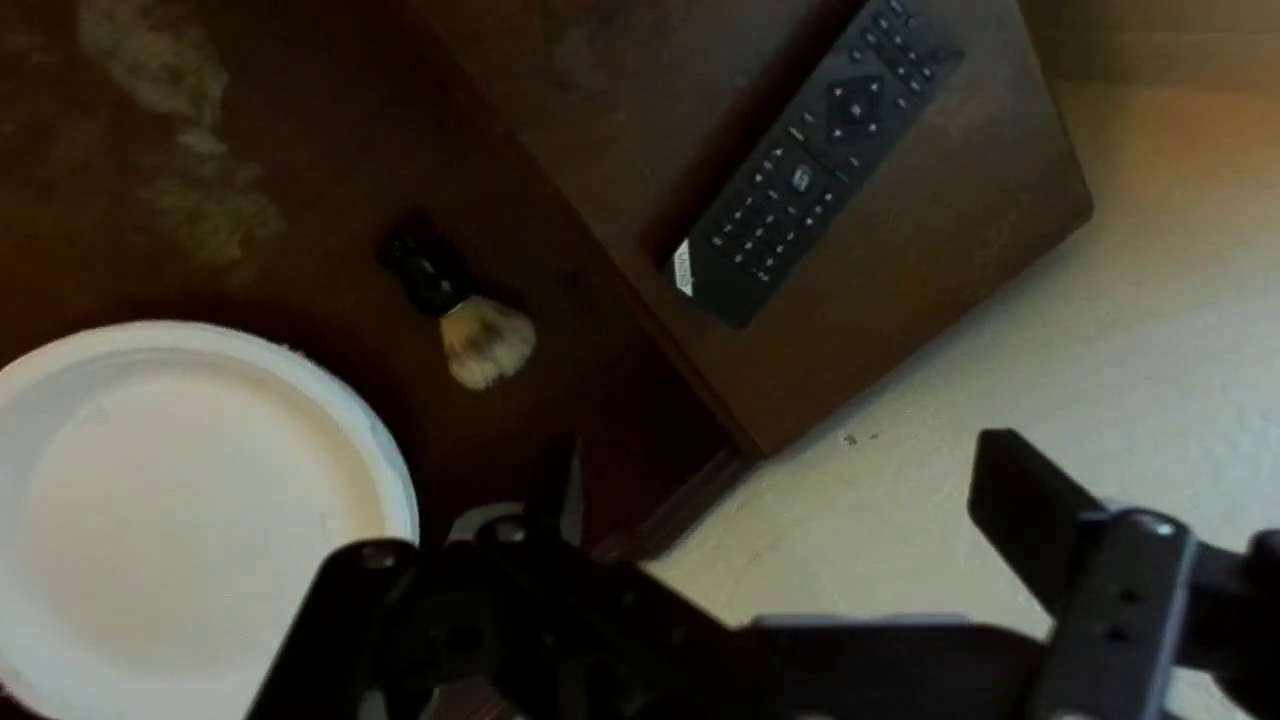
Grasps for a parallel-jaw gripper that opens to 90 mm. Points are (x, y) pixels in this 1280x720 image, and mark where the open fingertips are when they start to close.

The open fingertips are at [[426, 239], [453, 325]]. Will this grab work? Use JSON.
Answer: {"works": false, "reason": "too_narrow"}

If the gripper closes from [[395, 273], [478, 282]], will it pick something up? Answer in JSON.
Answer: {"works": false, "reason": "too_narrow"}

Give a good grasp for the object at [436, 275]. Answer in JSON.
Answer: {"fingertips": [[412, 320], [496, 272]]}

